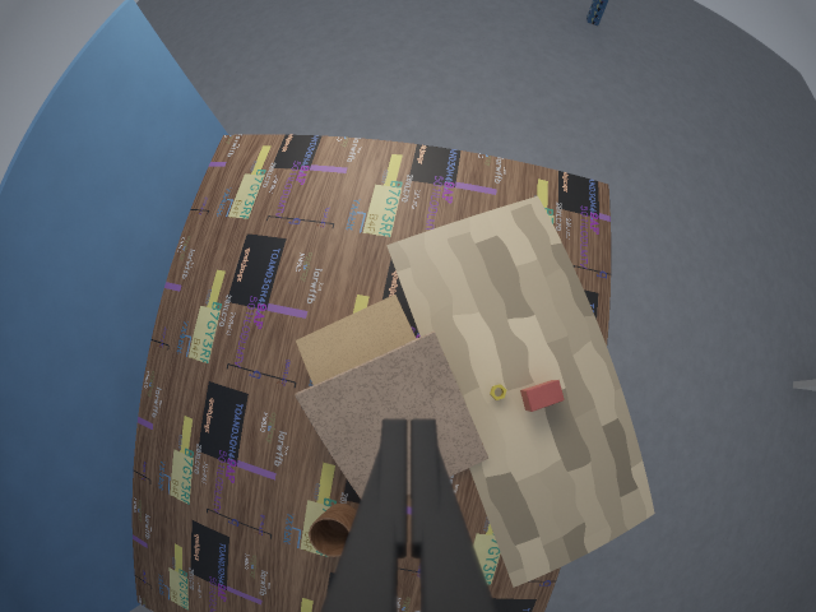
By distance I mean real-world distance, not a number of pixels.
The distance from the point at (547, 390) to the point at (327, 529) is 35.4 cm.
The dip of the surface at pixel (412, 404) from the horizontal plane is 23°.
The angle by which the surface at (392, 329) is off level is 0°.
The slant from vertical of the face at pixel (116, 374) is 0°.
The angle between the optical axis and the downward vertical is 12°.
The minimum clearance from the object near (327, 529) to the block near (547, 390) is 27.0 cm.
